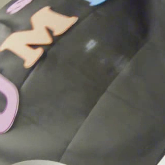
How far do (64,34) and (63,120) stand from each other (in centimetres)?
48.0

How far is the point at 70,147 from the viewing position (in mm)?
688

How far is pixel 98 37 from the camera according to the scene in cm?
83.5

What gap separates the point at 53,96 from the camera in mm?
770

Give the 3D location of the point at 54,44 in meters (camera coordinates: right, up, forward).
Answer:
(-0.166, 0.226, 0.858)

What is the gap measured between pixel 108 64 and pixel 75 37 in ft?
0.824

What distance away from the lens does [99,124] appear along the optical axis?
0.695 meters

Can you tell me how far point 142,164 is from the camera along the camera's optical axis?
602mm

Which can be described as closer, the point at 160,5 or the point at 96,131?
the point at 96,131

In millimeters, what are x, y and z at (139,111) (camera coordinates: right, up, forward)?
(245, -140, 680)

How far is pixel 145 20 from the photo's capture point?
842mm

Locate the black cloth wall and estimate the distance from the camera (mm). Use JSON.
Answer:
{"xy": [130, 89], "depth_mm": 720}

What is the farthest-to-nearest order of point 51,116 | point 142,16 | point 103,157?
point 142,16 → point 51,116 → point 103,157

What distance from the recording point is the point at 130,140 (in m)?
0.647

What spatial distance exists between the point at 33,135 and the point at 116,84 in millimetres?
461

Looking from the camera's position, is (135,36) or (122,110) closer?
(122,110)

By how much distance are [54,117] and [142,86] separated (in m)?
0.418

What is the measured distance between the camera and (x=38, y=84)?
80.1 cm
